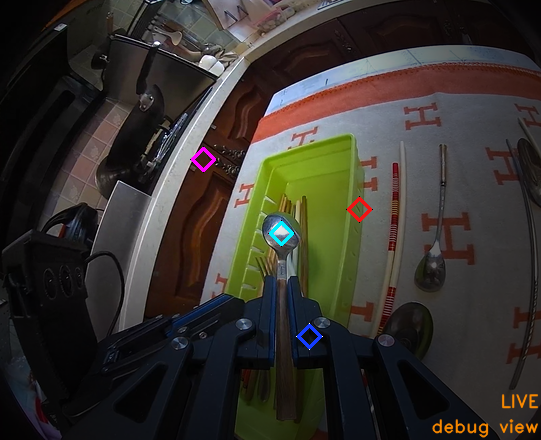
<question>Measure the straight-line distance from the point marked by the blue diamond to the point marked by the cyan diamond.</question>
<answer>Around 8.3 cm.</answer>
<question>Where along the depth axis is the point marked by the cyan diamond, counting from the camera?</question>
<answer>Around 14.9 cm.</answer>
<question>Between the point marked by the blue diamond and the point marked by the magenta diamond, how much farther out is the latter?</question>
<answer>Around 36.7 cm.</answer>
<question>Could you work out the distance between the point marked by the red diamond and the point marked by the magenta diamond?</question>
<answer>Around 39.9 cm.</answer>
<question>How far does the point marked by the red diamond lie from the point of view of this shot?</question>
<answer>Around 17.8 cm.</answer>
